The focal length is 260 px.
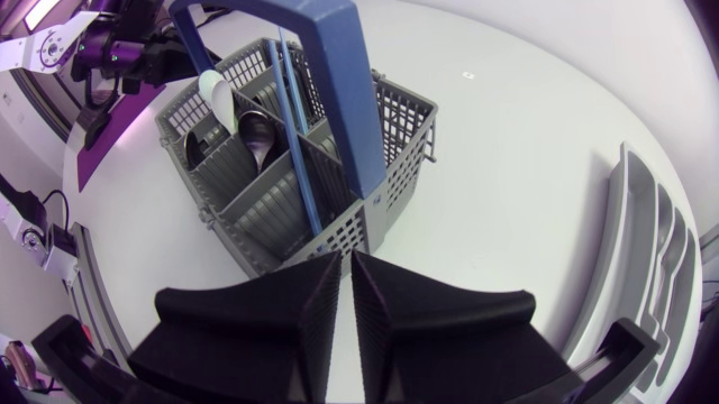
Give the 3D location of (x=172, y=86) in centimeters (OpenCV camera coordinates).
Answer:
(-41.2, -23.9, 45.7)

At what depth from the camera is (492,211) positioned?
0.234 meters

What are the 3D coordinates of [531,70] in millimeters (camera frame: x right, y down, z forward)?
(341, -222, 348)

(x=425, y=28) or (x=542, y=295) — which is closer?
(x=542, y=295)

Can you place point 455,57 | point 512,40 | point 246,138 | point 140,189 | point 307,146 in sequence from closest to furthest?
1. point 307,146
2. point 246,138
3. point 140,189
4. point 455,57
5. point 512,40

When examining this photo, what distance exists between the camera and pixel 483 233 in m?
0.224

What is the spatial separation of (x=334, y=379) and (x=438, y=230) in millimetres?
169

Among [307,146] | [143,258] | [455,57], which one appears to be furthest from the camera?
[455,57]

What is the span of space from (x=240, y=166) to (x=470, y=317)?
193mm

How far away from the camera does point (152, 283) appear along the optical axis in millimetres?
233

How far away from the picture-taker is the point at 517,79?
334 millimetres

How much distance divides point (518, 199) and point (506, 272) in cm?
8.4

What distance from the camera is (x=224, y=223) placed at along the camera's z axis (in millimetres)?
133

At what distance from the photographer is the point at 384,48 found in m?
0.399

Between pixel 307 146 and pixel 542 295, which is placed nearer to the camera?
pixel 307 146

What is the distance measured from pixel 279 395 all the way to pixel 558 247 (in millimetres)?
294

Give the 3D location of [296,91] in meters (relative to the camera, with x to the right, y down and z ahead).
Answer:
(-0.049, -0.090, 0.219)

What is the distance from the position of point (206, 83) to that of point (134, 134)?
40.8 cm

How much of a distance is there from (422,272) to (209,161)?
200mm

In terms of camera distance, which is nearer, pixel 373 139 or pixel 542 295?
pixel 373 139

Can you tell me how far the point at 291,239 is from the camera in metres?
0.203

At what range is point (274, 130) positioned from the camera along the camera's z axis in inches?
6.83

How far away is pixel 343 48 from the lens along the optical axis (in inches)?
2.54
